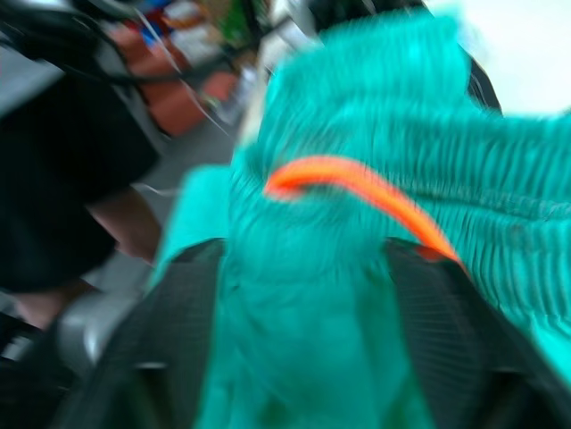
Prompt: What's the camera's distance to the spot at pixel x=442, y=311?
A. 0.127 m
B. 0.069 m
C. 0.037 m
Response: B

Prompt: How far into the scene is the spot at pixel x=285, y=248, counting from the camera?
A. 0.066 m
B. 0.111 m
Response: B

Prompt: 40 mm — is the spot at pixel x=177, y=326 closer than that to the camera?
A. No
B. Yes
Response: A

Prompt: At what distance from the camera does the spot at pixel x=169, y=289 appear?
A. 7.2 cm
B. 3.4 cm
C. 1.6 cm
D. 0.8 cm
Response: A

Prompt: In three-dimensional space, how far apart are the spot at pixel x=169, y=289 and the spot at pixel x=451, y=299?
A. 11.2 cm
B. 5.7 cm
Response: B

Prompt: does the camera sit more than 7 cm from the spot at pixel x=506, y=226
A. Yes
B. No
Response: A

